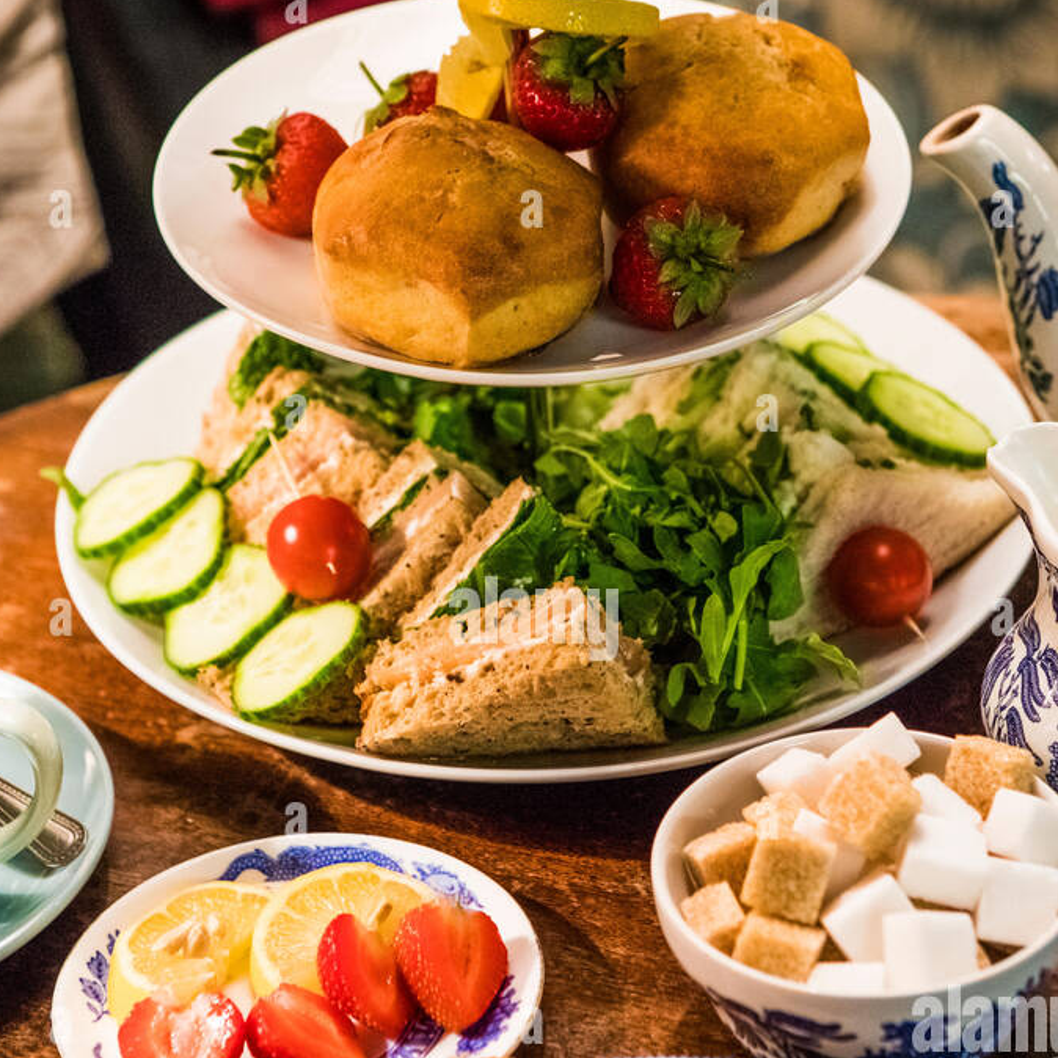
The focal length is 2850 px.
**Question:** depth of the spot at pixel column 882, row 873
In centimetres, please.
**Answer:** 65.7 centimetres.

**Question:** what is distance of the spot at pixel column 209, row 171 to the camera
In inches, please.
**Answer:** 30.5 inches.

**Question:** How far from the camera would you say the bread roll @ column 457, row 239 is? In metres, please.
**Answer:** 0.690 metres.

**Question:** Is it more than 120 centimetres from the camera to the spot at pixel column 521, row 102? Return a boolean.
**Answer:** False

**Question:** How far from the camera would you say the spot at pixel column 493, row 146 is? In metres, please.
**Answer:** 0.708 metres.

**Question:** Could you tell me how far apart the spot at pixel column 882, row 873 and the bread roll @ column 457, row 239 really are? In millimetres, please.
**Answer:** 184 millimetres.

